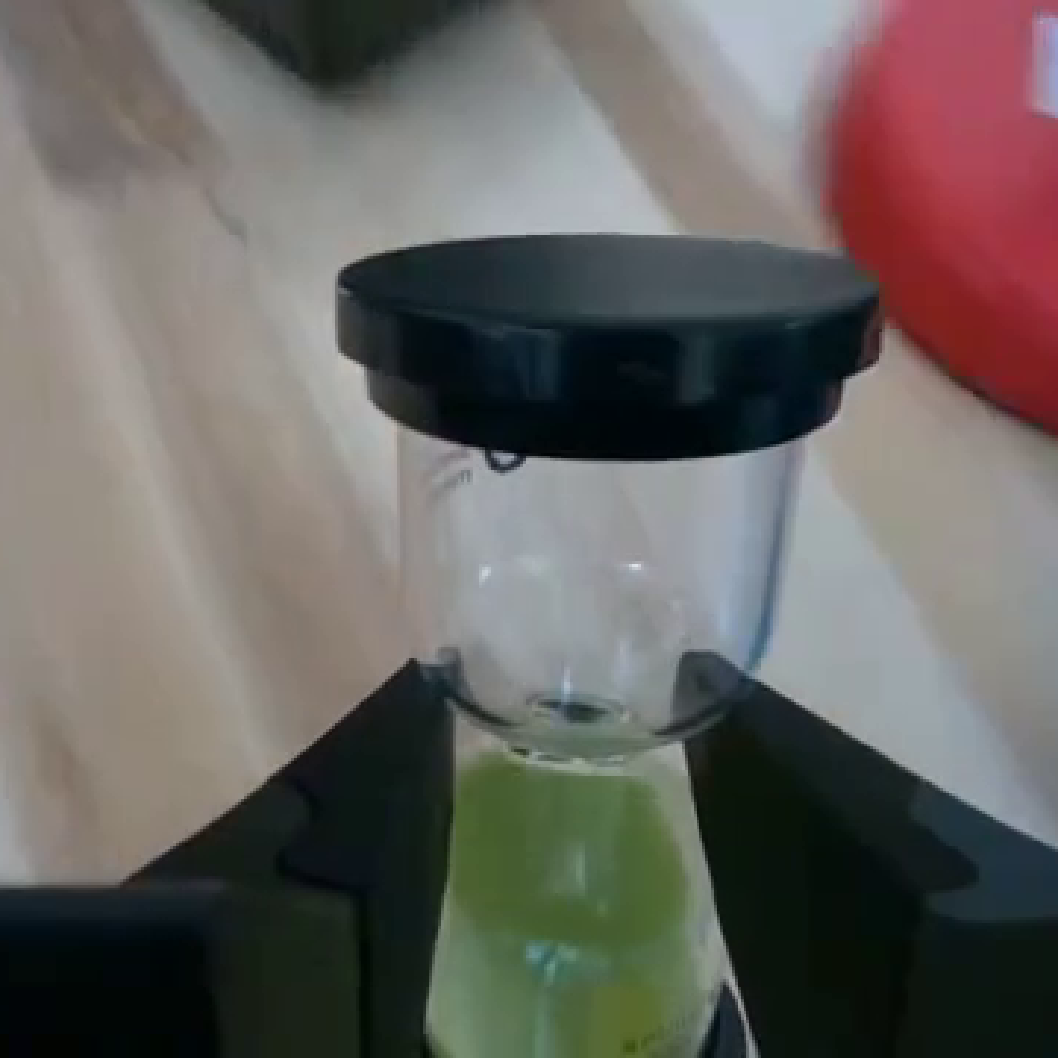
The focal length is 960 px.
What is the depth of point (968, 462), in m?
0.212
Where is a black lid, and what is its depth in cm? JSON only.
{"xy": [574, 348], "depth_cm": 6.5}
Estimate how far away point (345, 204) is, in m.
0.223
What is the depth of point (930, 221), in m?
0.209
